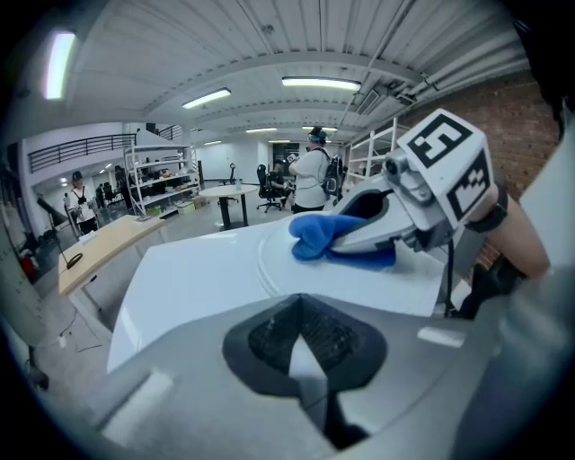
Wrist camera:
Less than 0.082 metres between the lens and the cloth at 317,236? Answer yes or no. no
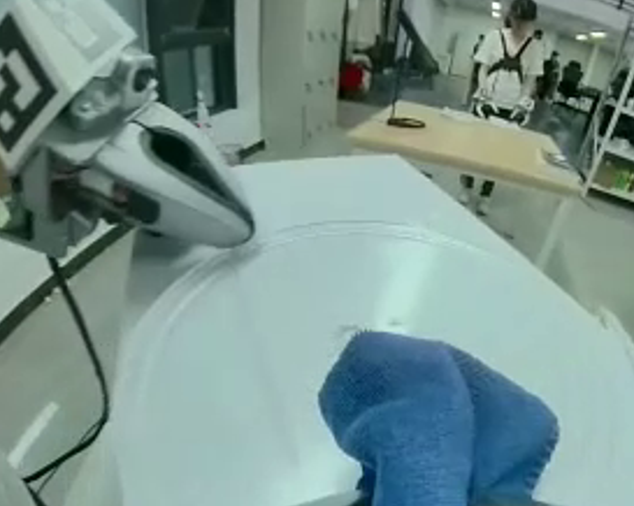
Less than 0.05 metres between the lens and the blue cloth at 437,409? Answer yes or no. no
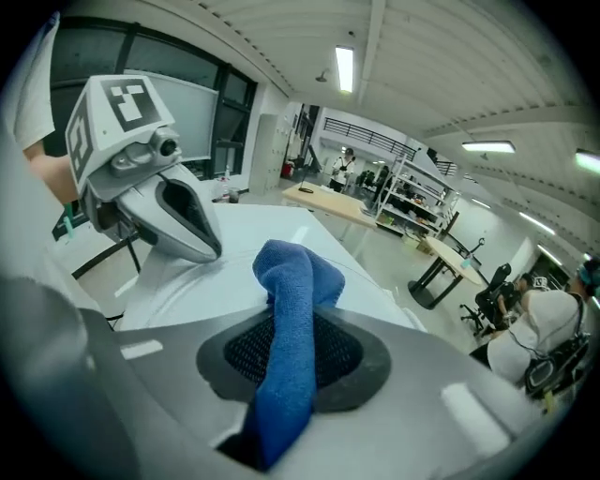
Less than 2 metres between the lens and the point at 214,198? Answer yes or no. no
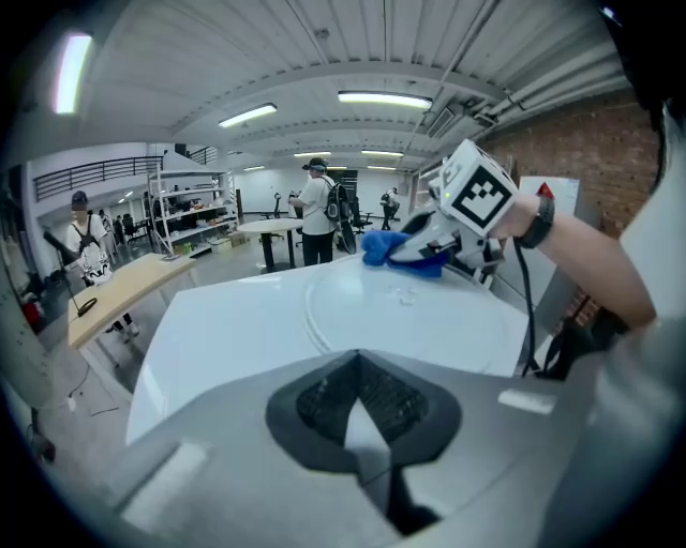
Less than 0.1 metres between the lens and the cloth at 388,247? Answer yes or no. no
